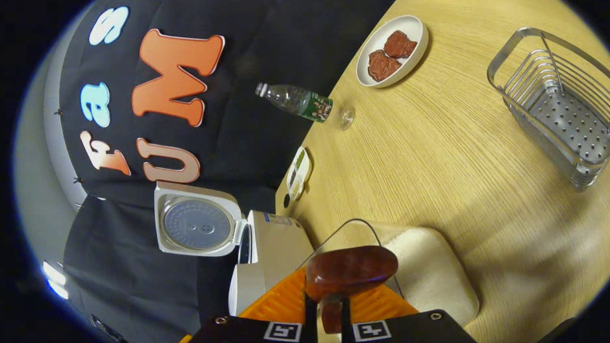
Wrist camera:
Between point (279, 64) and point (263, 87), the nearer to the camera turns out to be point (263, 87).
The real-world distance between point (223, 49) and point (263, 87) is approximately 28.2 cm.
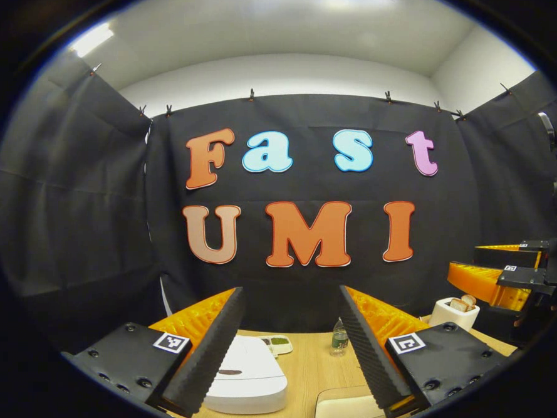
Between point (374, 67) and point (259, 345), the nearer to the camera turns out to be point (259, 345).
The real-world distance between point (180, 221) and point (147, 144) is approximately 62.5 cm.
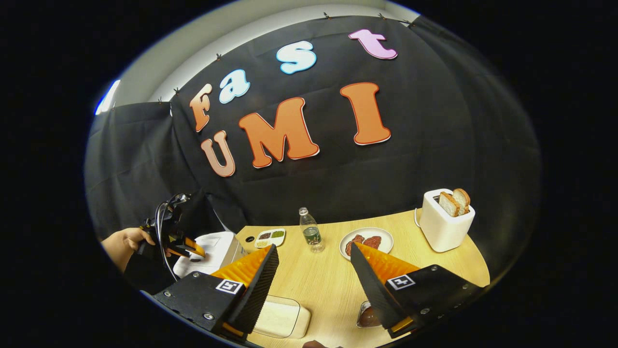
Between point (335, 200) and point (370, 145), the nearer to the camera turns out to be point (370, 145).
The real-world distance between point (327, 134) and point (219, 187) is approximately 77.9 cm.
